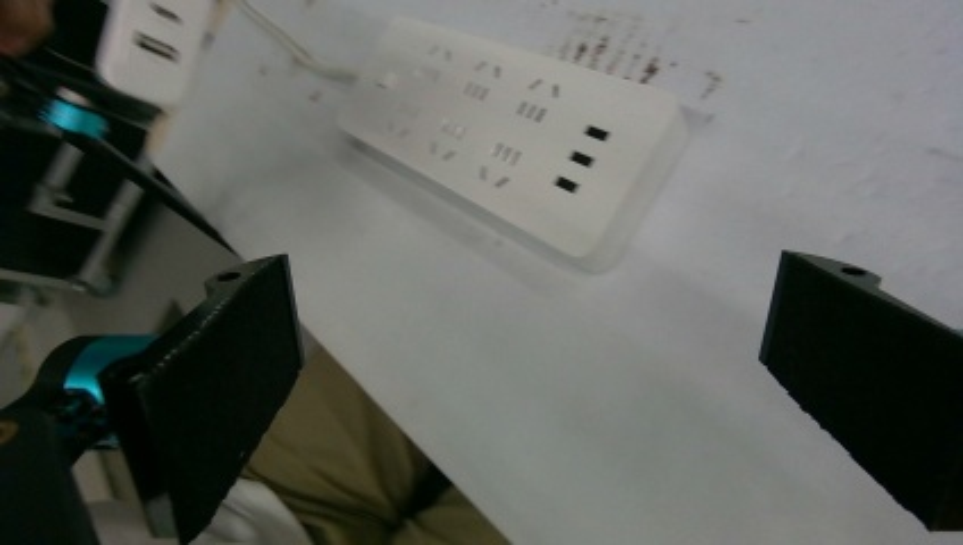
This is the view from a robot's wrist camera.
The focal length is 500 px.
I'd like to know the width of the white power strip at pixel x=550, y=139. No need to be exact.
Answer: It's about 8 cm across.
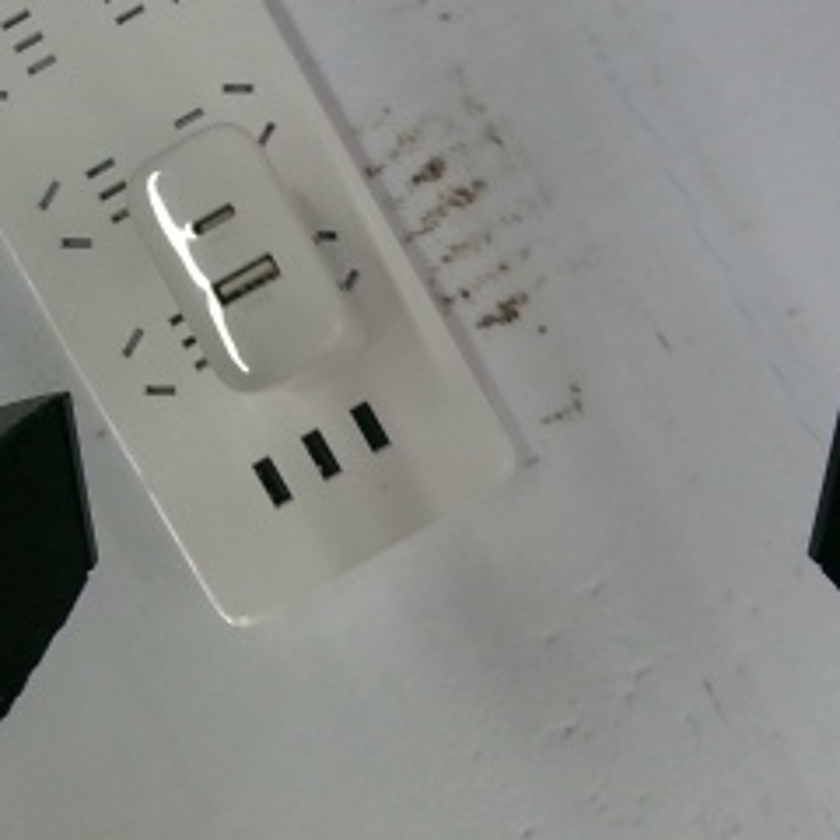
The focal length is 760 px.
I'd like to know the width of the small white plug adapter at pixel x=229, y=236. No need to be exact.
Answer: It's about 3 cm across.
